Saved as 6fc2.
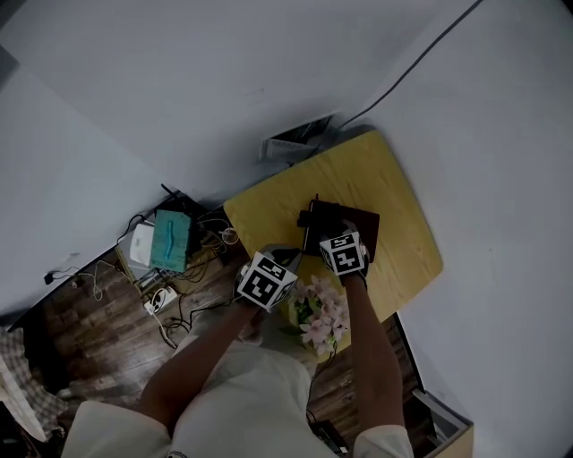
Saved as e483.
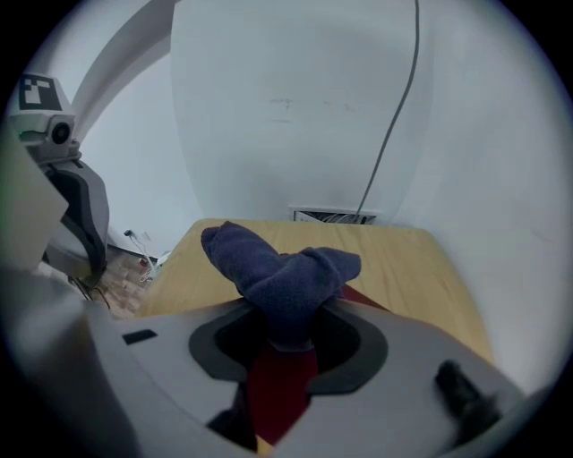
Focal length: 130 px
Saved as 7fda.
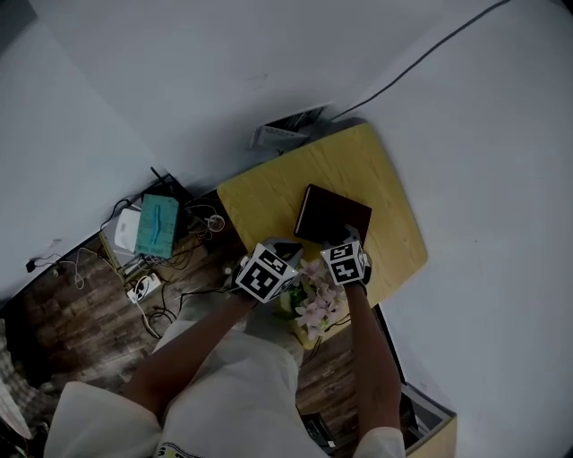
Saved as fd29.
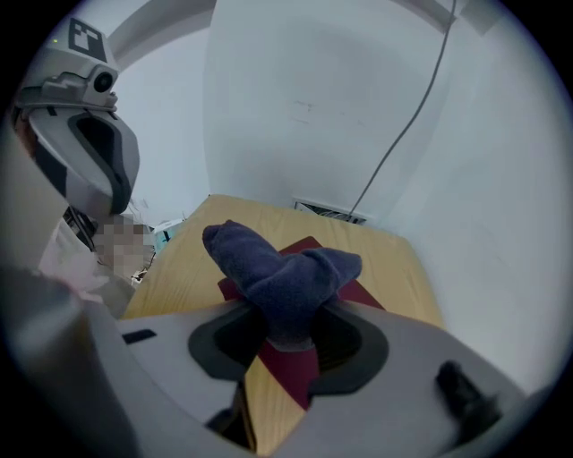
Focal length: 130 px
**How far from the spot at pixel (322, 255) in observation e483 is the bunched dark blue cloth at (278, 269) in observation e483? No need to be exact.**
around 3 centimeters

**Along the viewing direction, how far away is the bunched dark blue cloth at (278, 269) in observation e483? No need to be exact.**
around 9 centimeters

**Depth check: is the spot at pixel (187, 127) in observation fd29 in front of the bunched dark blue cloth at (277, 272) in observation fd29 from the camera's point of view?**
no

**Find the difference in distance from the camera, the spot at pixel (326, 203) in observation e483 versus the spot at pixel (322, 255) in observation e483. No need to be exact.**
around 33 centimeters

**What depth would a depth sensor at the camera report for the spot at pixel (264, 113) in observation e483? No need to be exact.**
around 27 centimeters

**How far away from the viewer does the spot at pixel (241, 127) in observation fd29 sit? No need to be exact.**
around 34 centimeters

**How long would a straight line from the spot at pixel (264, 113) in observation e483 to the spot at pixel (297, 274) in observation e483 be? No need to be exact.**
around 37 centimeters

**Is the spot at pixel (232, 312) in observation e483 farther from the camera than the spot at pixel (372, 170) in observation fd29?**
no

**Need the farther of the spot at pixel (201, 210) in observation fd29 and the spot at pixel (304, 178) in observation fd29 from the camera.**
the spot at pixel (304, 178) in observation fd29

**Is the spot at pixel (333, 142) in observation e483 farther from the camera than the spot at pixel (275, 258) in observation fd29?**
yes

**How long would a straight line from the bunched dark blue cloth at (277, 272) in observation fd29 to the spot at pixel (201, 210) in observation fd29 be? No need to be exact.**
around 28 centimeters

